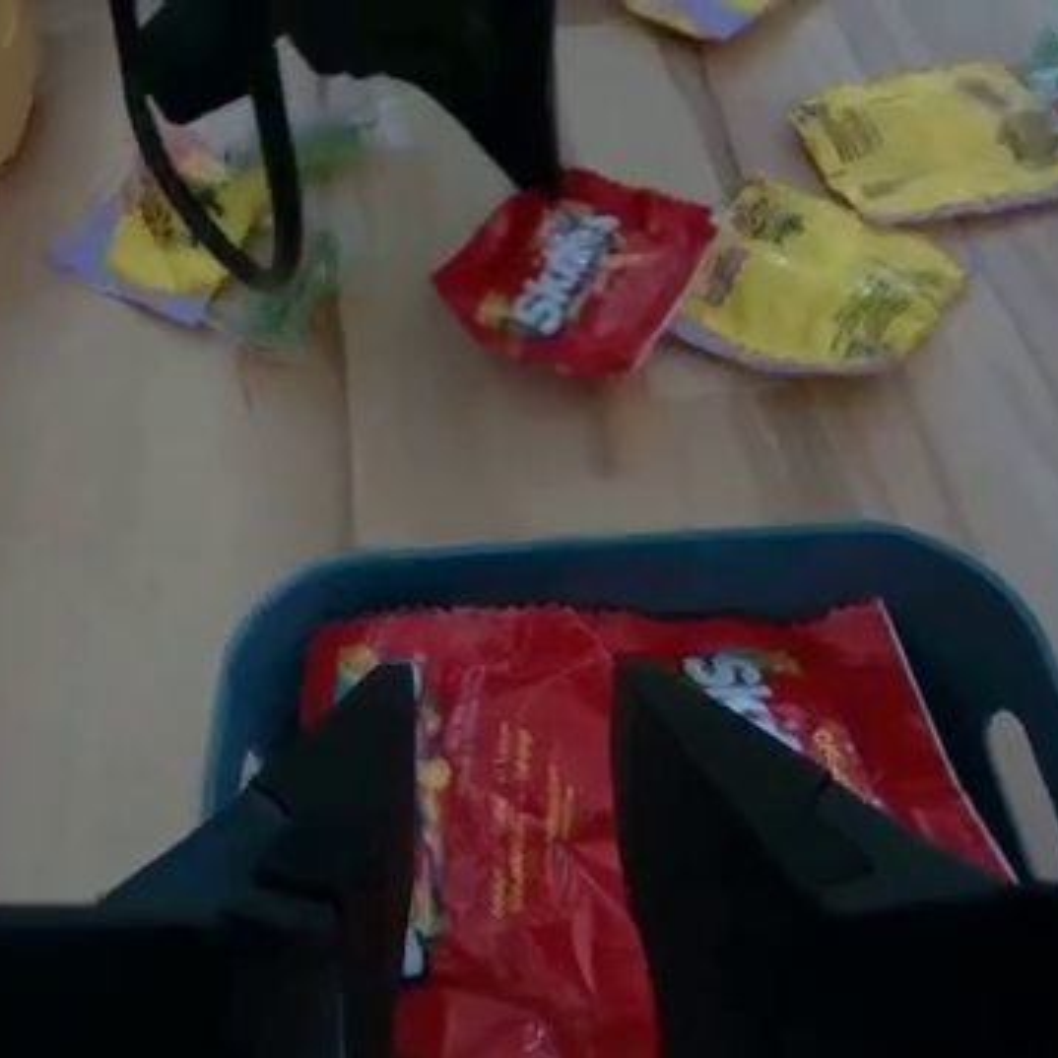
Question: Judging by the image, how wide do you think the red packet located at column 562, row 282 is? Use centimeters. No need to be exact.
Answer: 7 centimeters

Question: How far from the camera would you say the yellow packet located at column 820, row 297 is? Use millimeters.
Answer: 291 millimeters

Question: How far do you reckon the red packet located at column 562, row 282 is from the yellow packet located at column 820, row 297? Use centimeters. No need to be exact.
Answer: 8 centimeters

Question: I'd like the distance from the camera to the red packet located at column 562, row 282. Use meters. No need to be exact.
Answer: 0.28 meters

